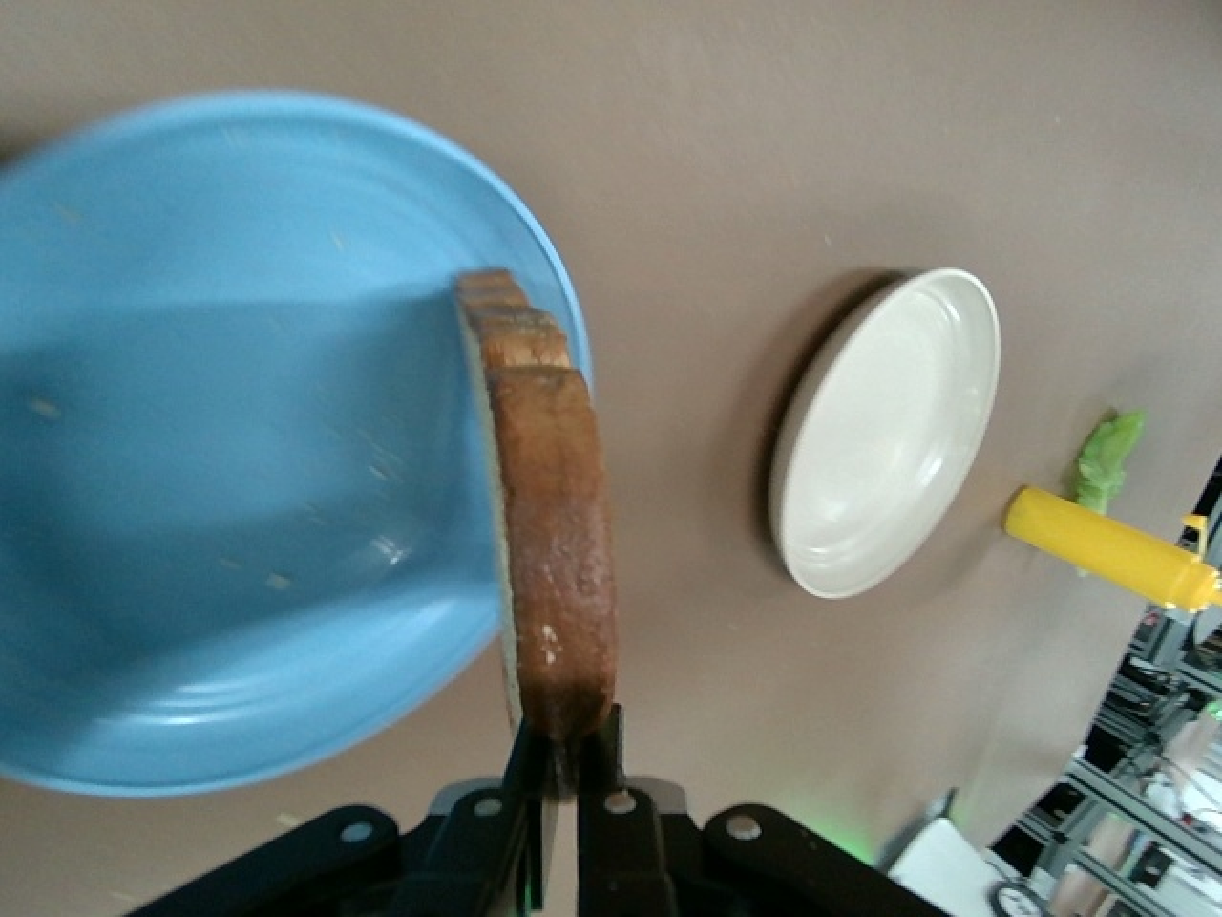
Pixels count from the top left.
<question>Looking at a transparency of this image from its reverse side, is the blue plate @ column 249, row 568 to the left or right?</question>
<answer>Right.</answer>
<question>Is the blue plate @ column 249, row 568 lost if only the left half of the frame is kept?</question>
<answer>No.</answer>
